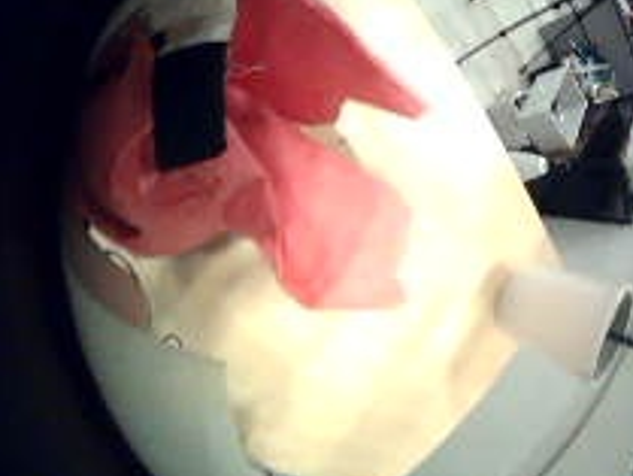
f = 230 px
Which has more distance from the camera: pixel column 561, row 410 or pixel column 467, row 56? Pixel column 467, row 56.
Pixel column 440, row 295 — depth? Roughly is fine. 0.32 meters.
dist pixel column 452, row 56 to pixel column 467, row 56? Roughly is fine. 0.15 meters.
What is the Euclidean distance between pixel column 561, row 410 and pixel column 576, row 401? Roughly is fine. 0.06 meters.
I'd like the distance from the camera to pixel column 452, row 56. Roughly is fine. 0.87 meters.
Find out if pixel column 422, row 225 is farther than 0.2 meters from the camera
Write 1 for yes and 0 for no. 1
